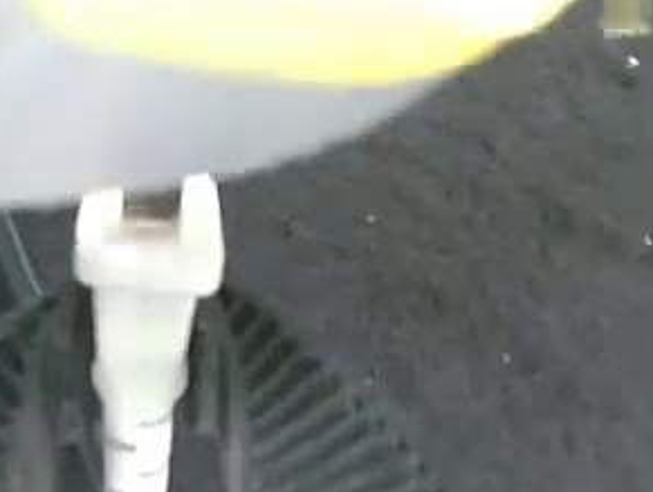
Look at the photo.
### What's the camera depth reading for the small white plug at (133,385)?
4.7 in.

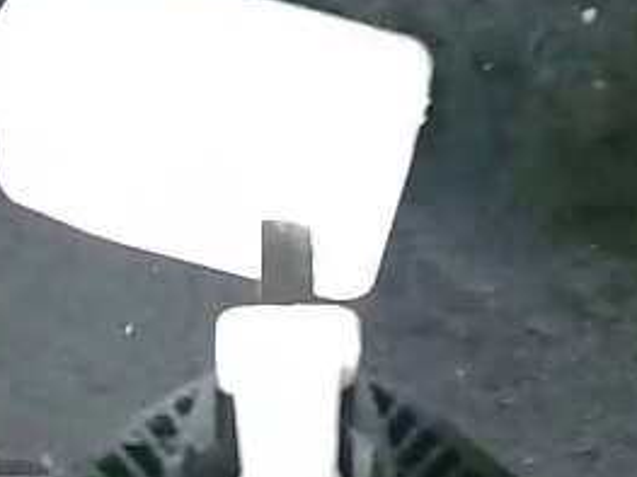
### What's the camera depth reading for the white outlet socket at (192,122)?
5.1 in.

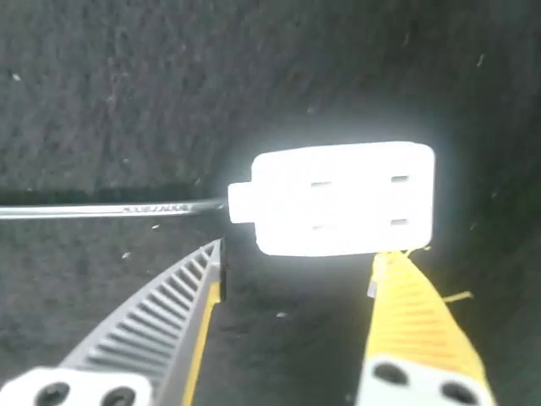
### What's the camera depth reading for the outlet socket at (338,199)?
4.6 in.

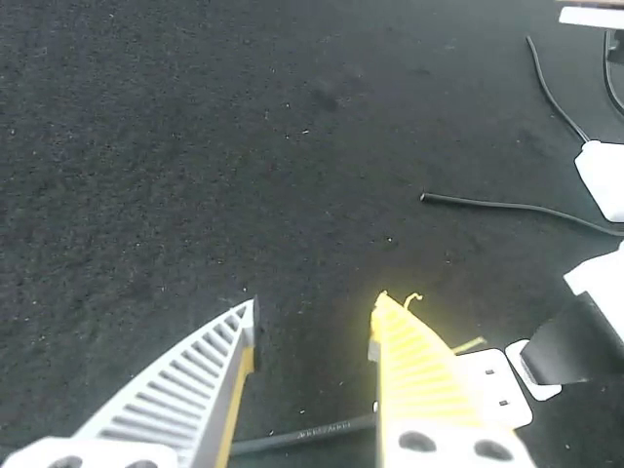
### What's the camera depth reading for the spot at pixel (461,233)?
9.4 in.

